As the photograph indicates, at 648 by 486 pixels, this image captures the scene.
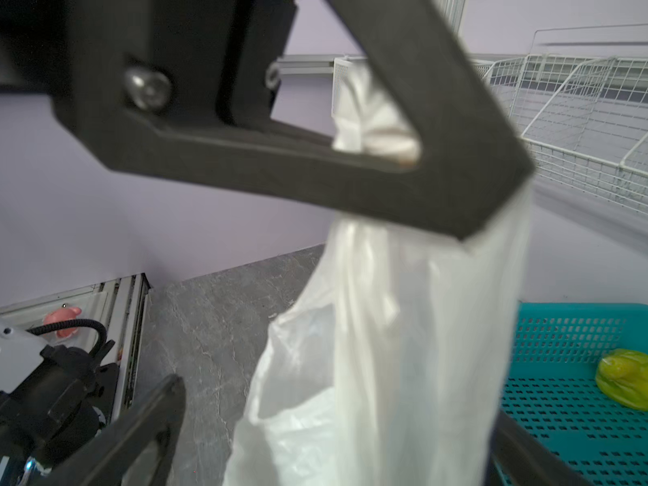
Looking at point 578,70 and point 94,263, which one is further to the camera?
point 94,263

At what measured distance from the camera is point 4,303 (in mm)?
510

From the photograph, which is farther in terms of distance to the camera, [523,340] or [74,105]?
[523,340]

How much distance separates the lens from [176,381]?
0.09 meters

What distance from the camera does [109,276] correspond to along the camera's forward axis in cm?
57.8

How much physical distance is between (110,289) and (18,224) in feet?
0.60

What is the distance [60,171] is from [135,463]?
1.910ft

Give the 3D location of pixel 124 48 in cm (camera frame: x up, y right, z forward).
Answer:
(3.2, -3.5, 4.6)

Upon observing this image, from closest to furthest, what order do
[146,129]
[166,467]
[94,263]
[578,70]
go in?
1. [146,129]
2. [166,467]
3. [578,70]
4. [94,263]

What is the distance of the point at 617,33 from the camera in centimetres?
39.0

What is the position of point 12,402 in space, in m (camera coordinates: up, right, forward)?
(-0.131, -0.274, 0.233)

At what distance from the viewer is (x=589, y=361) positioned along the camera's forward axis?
45.1 cm

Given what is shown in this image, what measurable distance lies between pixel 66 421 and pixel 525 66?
797 millimetres

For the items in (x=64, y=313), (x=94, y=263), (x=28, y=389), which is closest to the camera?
(x=28, y=389)

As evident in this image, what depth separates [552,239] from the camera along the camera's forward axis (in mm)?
526

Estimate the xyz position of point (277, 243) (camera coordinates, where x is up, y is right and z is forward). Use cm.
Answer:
(0.0, -11.5, 67.0)

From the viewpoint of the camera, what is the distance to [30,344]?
0.25m

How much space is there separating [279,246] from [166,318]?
279 mm

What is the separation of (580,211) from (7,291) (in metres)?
1.06

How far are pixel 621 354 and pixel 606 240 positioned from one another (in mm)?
165

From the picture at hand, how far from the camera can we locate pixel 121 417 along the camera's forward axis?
0.07 metres

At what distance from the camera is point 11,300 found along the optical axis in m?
0.51

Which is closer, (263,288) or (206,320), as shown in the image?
(206,320)
